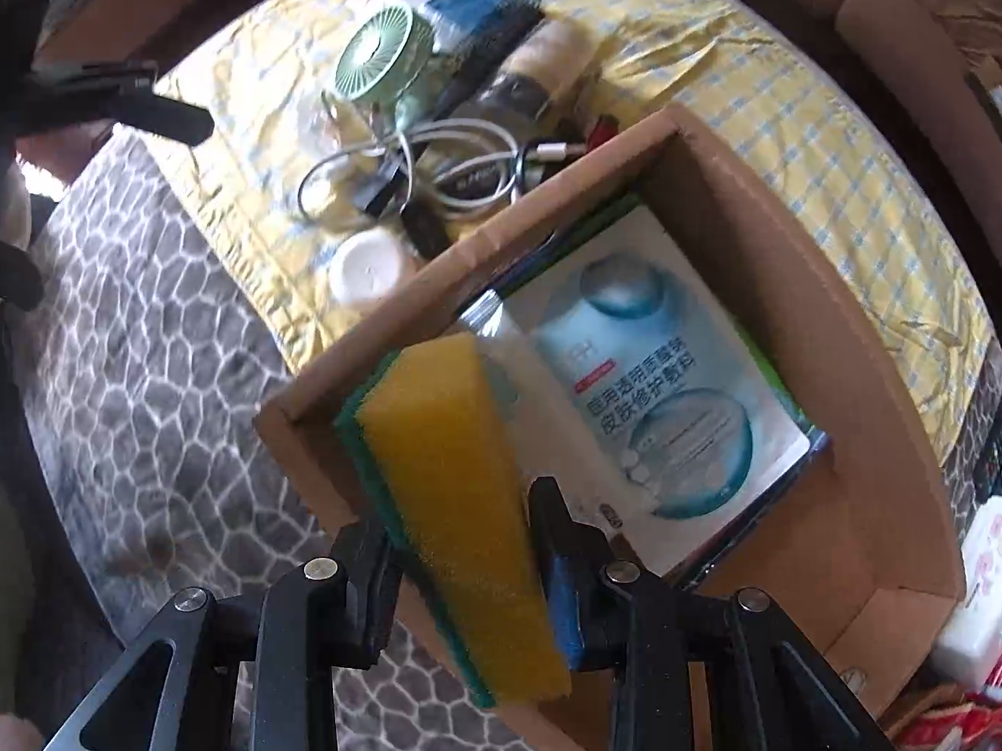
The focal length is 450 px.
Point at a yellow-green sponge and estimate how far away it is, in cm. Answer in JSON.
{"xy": [422, 431], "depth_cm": 8.5}
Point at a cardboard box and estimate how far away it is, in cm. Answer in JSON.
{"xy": [834, 545], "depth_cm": 20.2}
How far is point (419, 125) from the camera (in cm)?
23.3
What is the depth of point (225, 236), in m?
0.253
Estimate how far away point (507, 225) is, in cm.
15.4
